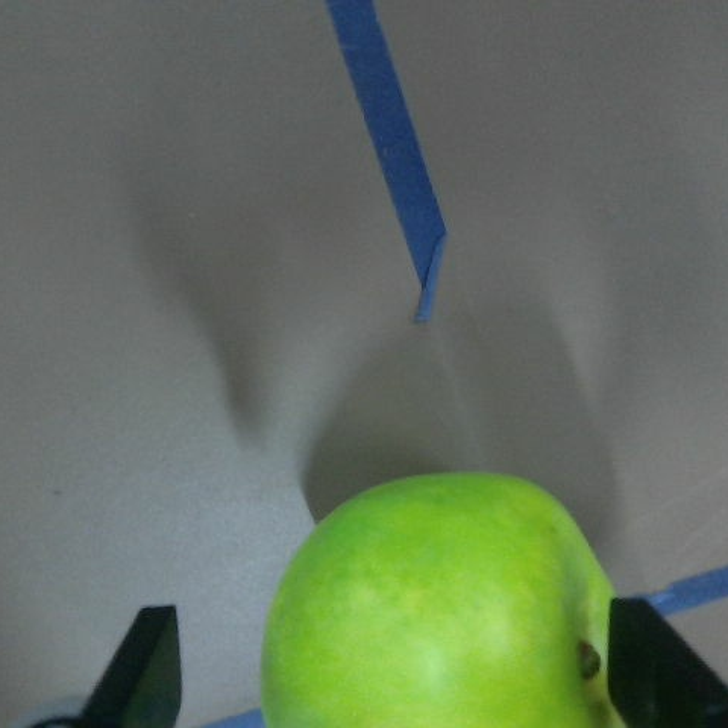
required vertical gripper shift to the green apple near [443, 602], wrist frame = Up 1.7 cm
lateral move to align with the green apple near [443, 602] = Right 0.8 cm
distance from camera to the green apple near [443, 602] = 13.0 cm
